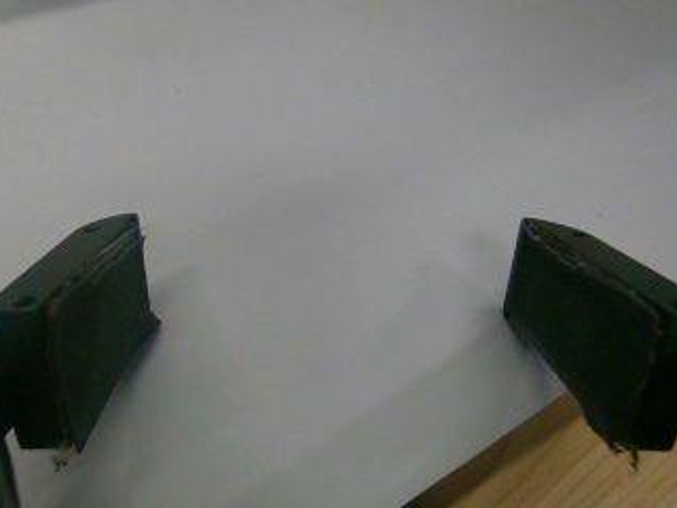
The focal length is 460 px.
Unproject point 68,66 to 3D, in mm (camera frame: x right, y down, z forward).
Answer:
(-90, -62, 144)

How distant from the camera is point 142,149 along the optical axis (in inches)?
4.99

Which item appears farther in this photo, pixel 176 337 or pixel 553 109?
pixel 553 109

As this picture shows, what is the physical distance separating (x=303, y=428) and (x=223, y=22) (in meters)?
0.145

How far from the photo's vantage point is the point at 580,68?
0.543 feet

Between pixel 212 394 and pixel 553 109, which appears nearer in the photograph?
pixel 212 394

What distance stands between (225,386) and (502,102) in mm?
122

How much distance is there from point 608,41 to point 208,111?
14.8 cm

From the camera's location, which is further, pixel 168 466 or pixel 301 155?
pixel 301 155

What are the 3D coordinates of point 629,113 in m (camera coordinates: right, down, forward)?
(0.092, -0.045, 0.154)

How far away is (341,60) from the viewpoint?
0.157m

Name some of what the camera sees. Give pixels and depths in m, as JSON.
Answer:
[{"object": "pale mat", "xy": [326, 191], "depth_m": 0.124}]

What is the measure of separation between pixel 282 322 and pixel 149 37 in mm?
120

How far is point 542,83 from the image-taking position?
0.520ft

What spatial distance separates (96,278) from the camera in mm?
67

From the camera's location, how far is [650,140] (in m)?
0.147

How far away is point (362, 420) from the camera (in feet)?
0.301

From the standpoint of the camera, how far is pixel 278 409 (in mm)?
91
